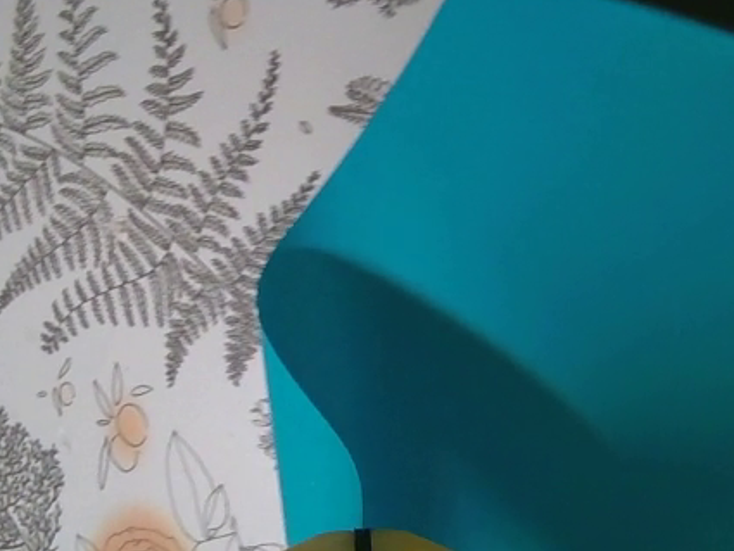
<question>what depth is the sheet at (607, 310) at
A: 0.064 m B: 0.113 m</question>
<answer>B</answer>
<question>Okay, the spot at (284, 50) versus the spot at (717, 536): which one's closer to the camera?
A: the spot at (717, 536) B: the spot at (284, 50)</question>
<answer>A</answer>
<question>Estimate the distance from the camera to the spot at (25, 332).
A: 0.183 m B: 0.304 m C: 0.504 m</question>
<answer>A</answer>
